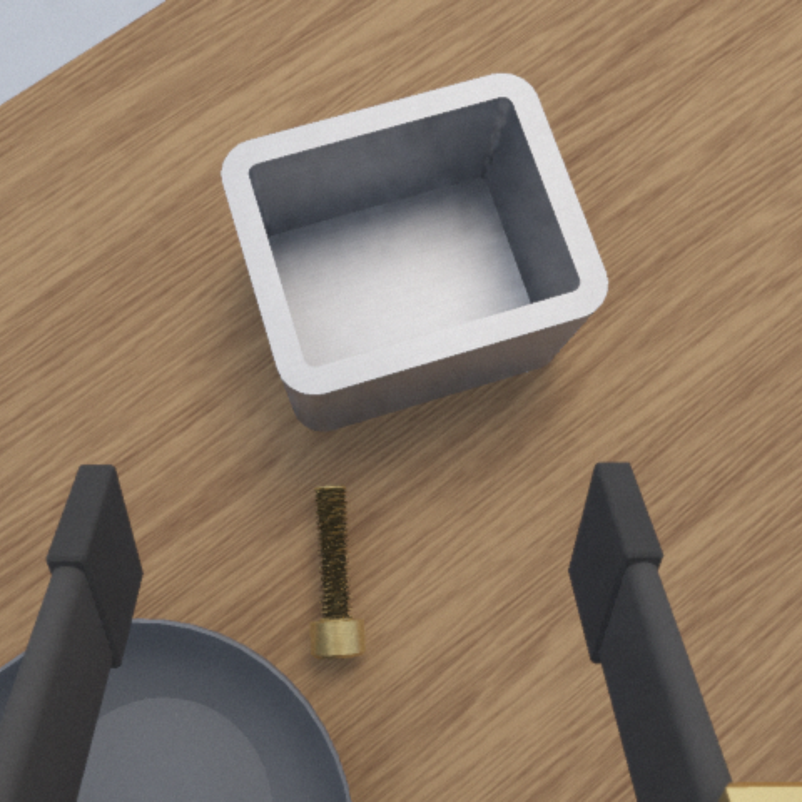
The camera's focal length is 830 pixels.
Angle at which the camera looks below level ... 77°
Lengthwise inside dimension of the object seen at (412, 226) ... 88 millimeters
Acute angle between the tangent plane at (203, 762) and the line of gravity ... 90°
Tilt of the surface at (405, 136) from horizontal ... 90°
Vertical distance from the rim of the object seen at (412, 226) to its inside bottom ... 55 millimeters
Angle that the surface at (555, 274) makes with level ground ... 90°
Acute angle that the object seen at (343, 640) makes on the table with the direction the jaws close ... 87°
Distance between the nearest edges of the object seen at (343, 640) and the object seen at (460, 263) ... 22 millimeters
